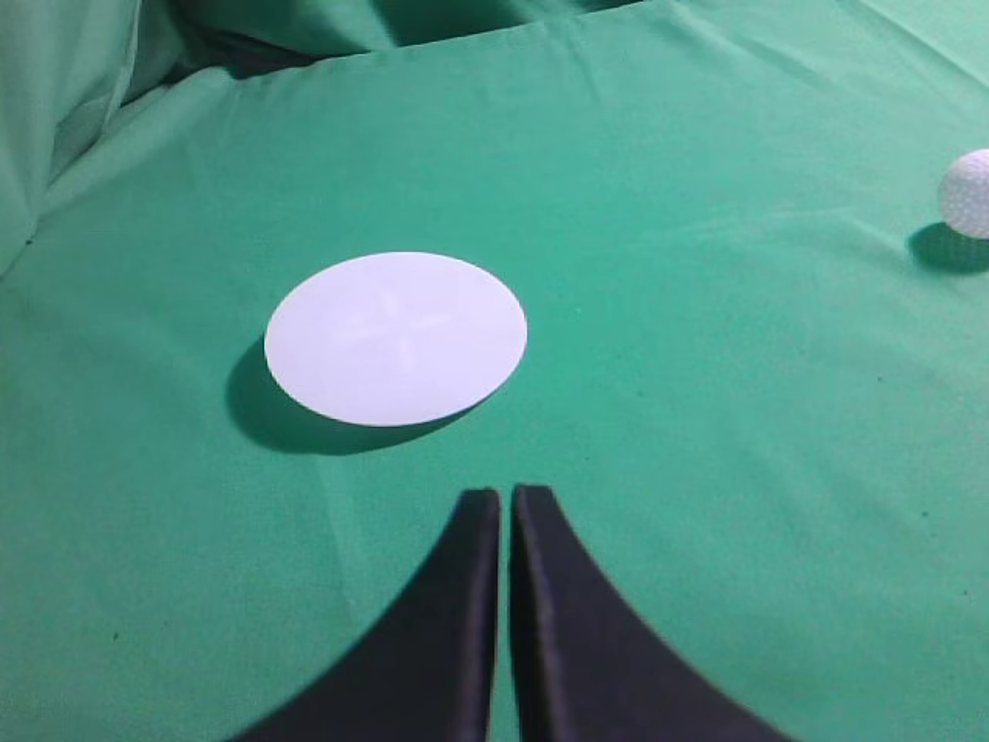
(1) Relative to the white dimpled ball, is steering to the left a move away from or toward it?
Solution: away from
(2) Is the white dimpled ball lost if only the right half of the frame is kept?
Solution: no
